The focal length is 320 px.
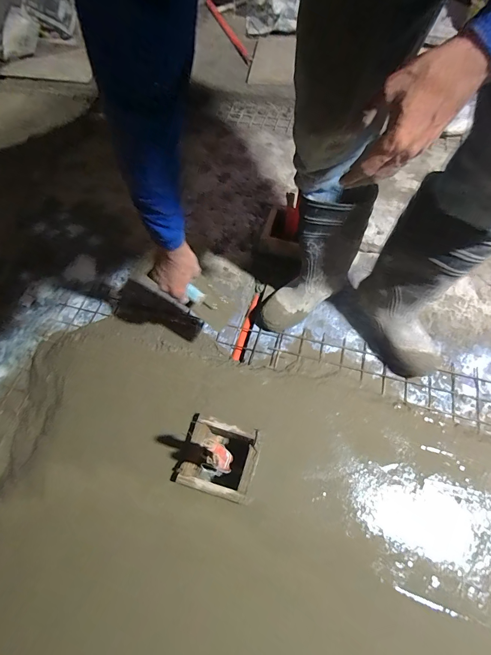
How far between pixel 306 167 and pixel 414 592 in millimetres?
815

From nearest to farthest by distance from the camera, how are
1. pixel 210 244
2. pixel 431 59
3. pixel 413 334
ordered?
1. pixel 431 59
2. pixel 413 334
3. pixel 210 244

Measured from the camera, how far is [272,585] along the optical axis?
0.603 metres

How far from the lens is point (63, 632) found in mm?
566

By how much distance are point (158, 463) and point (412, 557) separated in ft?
1.810

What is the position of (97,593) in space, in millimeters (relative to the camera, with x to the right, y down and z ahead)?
(-269, 486, 586)

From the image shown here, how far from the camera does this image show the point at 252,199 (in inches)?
46.14

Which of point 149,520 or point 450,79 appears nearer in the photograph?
point 450,79

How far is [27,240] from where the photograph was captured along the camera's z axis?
1.137 m

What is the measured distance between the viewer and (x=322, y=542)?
2.116 ft

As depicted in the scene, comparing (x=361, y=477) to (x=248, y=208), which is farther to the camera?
(x=248, y=208)

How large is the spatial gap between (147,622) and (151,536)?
13.0 cm

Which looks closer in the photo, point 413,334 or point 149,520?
point 149,520

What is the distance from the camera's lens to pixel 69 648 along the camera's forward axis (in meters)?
0.555

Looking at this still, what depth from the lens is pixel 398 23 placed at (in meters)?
0.413

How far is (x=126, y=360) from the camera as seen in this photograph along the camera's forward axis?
850 mm

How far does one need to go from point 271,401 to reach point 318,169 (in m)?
0.504

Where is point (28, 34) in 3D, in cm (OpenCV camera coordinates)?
(-103.8, -139.6, 153.4)

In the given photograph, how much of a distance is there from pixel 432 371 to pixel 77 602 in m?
0.911

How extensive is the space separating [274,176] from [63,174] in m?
0.850

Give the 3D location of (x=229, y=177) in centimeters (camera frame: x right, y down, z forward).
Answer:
(-6.3, -57.8, 123.7)

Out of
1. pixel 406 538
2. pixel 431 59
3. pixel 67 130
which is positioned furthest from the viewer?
pixel 67 130

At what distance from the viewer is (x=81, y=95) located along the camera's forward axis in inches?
58.61
